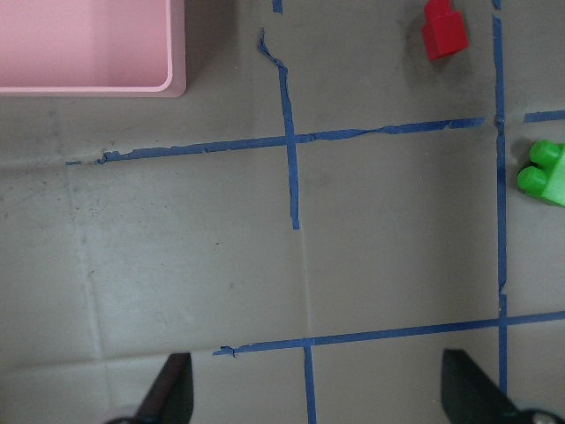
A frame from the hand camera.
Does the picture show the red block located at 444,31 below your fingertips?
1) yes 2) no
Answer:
2
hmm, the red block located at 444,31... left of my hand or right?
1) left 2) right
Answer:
2
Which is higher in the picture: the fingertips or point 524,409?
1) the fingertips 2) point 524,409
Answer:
1
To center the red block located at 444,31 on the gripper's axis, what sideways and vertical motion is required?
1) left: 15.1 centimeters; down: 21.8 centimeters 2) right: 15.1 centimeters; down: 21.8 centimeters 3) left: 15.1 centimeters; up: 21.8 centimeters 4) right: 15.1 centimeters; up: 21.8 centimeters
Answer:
4
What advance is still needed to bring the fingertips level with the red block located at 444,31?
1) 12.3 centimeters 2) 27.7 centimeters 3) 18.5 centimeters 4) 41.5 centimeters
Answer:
2
